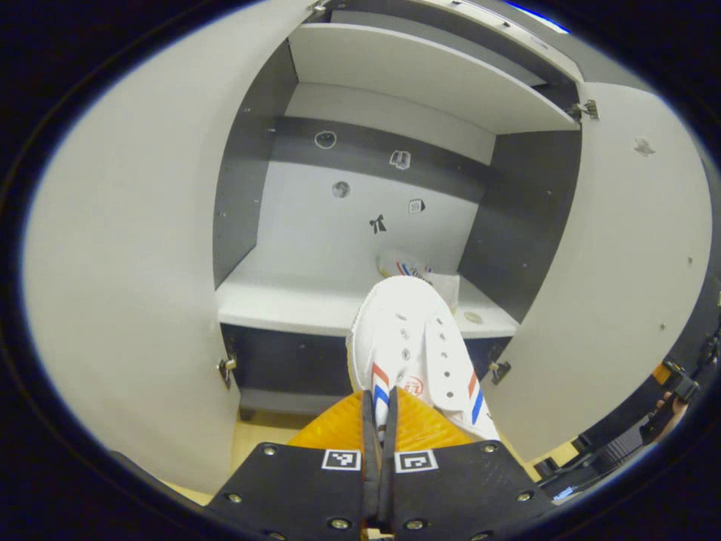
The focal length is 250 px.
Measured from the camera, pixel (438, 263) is 585 millimetres away.
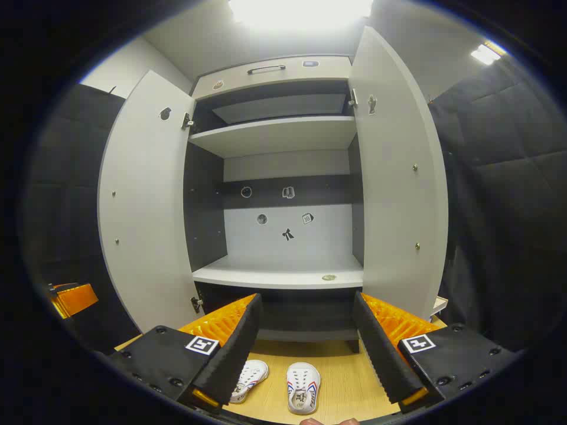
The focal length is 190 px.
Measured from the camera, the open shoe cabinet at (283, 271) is 488 millimetres away.
